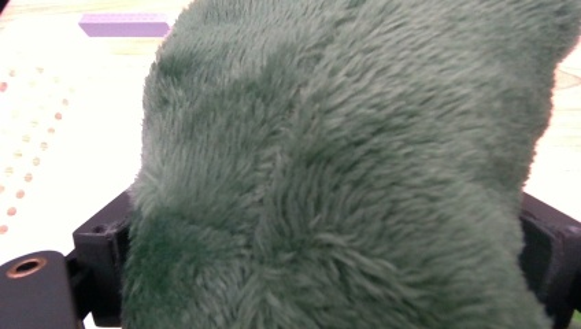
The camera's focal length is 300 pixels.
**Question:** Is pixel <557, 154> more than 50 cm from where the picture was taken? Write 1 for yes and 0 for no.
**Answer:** 0

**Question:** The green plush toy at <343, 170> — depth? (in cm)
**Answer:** around 5.2 cm

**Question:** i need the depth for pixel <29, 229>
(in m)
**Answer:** around 0.245 m

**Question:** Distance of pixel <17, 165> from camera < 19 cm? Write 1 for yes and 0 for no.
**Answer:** 0

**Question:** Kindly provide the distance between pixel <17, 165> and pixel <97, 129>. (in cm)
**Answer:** around 6.4 cm

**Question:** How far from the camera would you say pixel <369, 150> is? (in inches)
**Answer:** around 2.0 in

